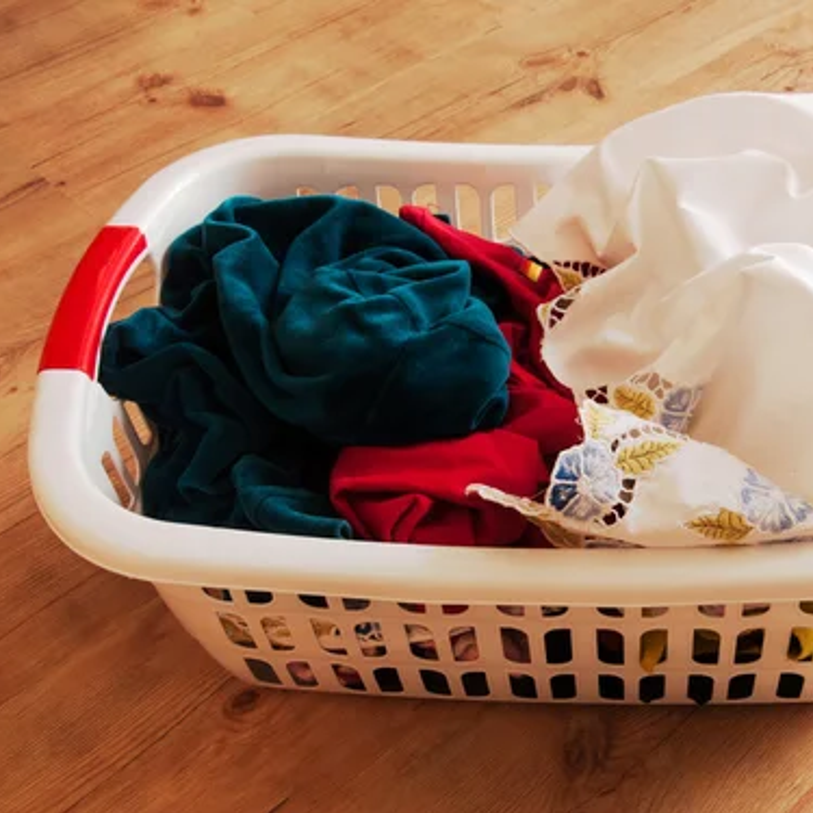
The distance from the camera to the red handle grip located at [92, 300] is 1132 mm.
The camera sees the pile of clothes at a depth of 1146 mm.
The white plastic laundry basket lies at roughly 1019 mm from the camera.
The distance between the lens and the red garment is 1109 mm.
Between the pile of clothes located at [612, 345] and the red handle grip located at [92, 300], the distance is 305 mm.
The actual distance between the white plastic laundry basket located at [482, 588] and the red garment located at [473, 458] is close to 113 mm.
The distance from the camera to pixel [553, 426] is 1142 mm.
